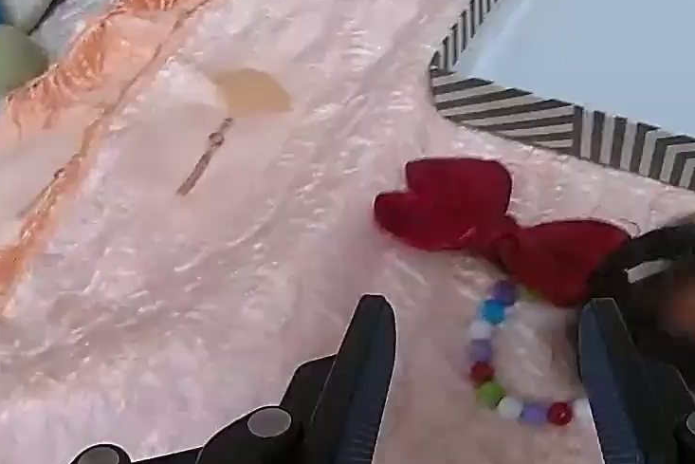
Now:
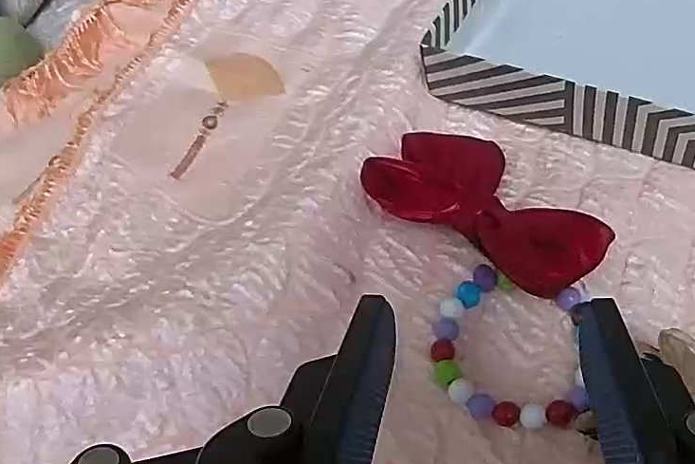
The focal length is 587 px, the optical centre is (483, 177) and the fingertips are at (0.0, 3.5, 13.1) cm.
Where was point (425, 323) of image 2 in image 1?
[434, 347]
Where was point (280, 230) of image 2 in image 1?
[289, 253]
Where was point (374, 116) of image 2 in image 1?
[382, 137]
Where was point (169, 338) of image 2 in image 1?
[179, 360]
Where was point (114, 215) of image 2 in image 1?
[120, 232]
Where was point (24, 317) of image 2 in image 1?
[30, 334]
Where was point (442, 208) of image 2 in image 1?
[453, 234]
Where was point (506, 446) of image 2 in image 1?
out of view
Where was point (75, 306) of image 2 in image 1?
[82, 324]
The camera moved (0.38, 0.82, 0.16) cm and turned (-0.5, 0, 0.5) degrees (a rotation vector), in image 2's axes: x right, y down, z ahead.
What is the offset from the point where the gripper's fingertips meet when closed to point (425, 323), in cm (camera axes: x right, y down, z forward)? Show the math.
Match in image 1: (434, 347)
Lens distortion: too large to triangulate
Estimated depth ~ 22.4 cm
Right of the camera ~ -2.3 cm
Down from the camera ~ 5.7 cm
From the fingertips = (right, down, depth) - fingertips = (-2.3, 5.7, 22.4) - (0.0, 3.5, 13.1) = (-2.3, 2.2, 9.3) cm
If I closed now, would that point be between the fingertips? no
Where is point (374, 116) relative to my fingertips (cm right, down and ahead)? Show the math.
Match in image 1: (382, 137)
Lens distortion: small
Corrected for the turn = (382, 137) rotated by (0.5, 0, -0.5) degrees = (382, 133)
Disparity in y = 133 - 116 = 17 px
Pixels from centre = 133 - 177 = -44 px
Depth = (focal length * move down - pixels from centre * move ahead) / disparity = (587 * 0.82 - (-44) * 0.16) / 17 = (481.34 - (-7.04)) / 17 = 488.38 / 17 = 28.7 cm
Right of the camera = (x - centre x) * depth / focal length = (374 - 483) * 28.7 / 587 = -5.3 cm
Down from the camera = (y - centre y) * depth / focal length = (116 - 177) * 28.7 / 587 = -3.0 cm
From the fingertips = (right, down, depth) - fingertips = (-5.3, -3.0, 28.7) - (0.0, 3.5, 13.1) = (-5.3, -6.5, 15.6) cm
If I closed now, would that point be between the fingertips? no
